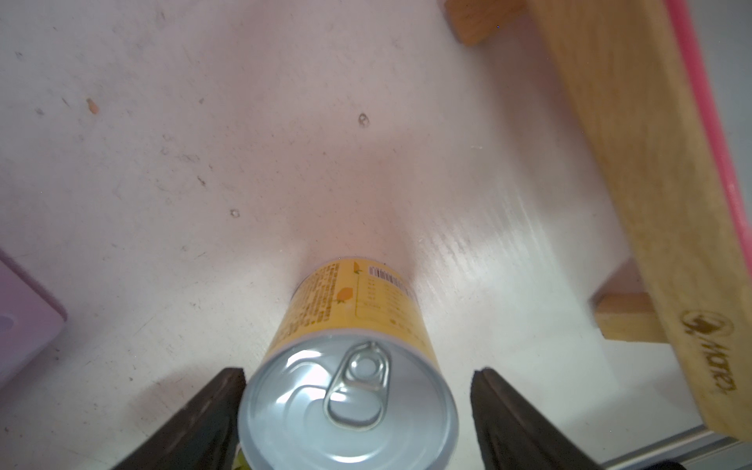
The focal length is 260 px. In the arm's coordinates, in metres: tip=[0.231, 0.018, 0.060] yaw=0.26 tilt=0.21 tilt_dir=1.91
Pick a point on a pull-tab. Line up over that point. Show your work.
Pull-tab: at (358, 387)
Going straight down, the gripper lands at: (366, 384)
Offset right in the picture ≈ -0.002 m
Offset up in the picture ≈ 0.003 m
Picture right, in the arm's axes = (cos(yaw), sin(yaw)) = (cos(0.26), sin(0.26)) = (0.966, 0.257)
Picture up, in the arm's axes = (-sin(yaw), cos(yaw)) = (-0.257, 0.966)
Move = offset right * picture right + offset up * picture up = -0.002 * (0.966, 0.257) + 0.003 * (-0.257, 0.966) = (-0.003, 0.002) m
Goal = tip + move = (0.231, 0.018) + (-0.003, 0.002) = (0.228, 0.020) m
Length of the move = sqrt((-0.003)^2 + 0.002^2) = 0.004 m
Lined up before moving (within 0.02 m)? 0.004 < 0.02, so yes
